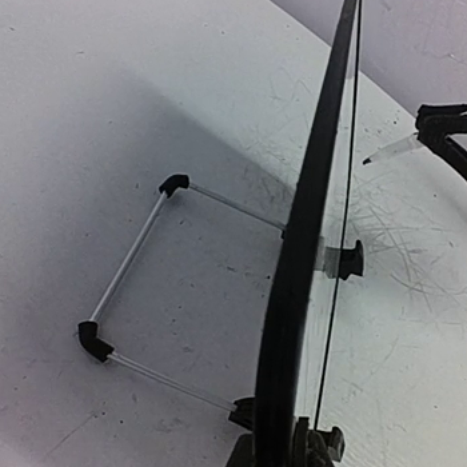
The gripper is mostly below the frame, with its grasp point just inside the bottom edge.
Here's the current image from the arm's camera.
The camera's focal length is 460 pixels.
The depth of the marker seen at (408,144) is 0.270 metres.
The horizontal and vertical correction to target the marker seen at (408,144) is 0.076 metres right and 0.011 metres up.
